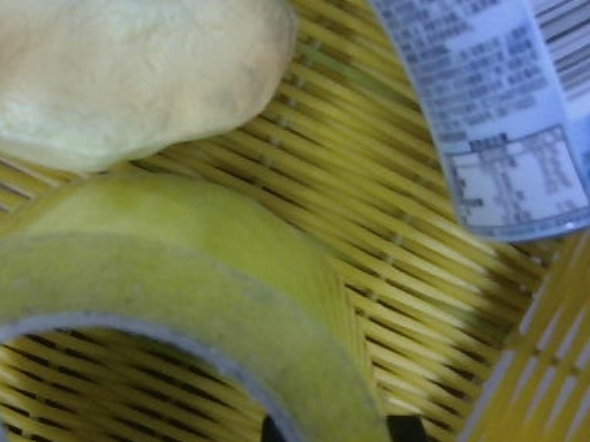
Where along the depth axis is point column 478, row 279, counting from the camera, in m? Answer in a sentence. Relative to the camera, point column 478, row 279 sits at a depth of 0.191 m.
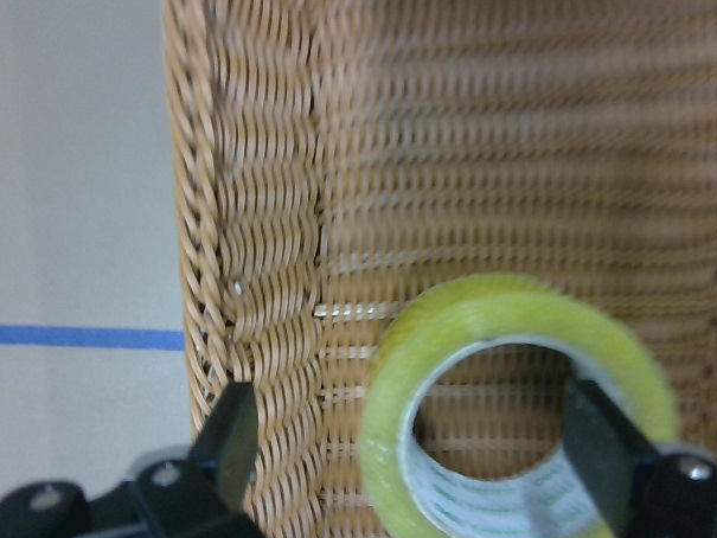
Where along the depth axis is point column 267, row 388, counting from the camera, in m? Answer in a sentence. Relative to the camera, point column 267, row 388 sits at a depth of 0.229 m.
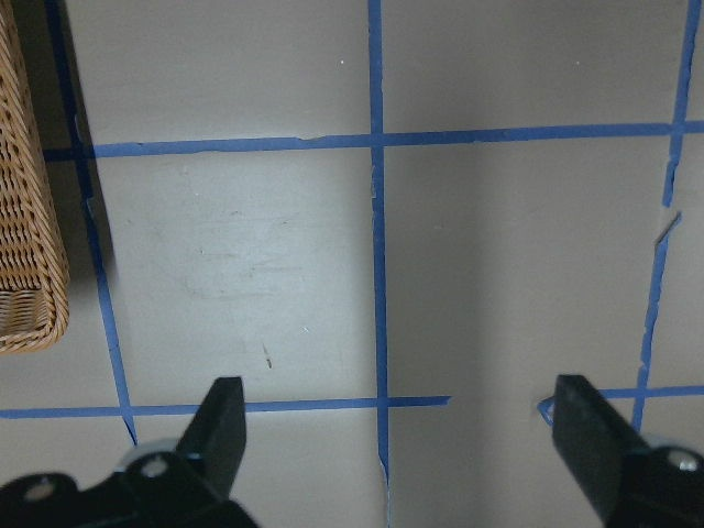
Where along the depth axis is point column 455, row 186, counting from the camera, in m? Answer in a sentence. Relative to the camera, point column 455, row 186 sits at a depth of 0.421 m.
